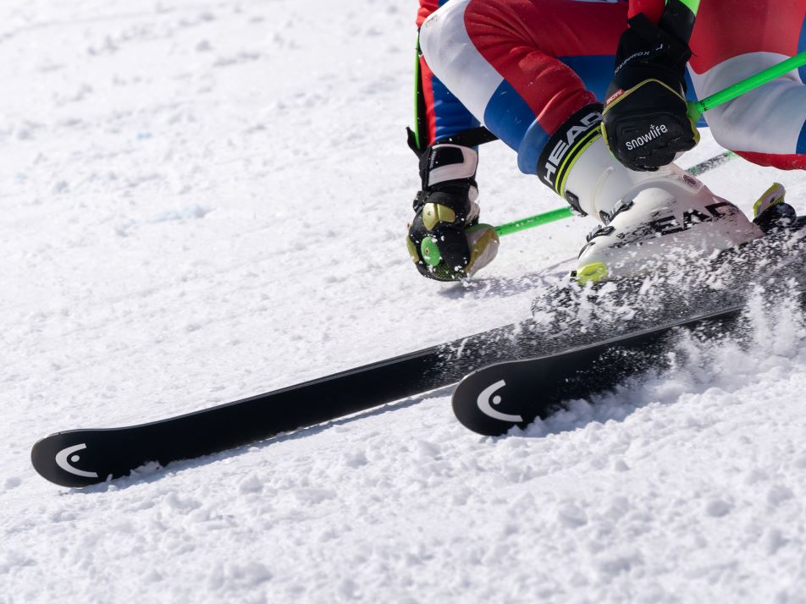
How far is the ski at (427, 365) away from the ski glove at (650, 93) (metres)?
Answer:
Around 0.539 metres, point to point.
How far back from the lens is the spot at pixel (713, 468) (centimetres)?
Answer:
I'd say 196.6 centimetres.
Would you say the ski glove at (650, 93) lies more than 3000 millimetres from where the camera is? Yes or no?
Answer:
No.
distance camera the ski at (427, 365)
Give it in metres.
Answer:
Roughly 2.351 metres from the viewpoint.
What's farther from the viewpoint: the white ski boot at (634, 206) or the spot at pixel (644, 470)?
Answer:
The white ski boot at (634, 206) is the more distant one.
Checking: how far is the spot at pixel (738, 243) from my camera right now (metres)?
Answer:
2.515 metres, roughly.
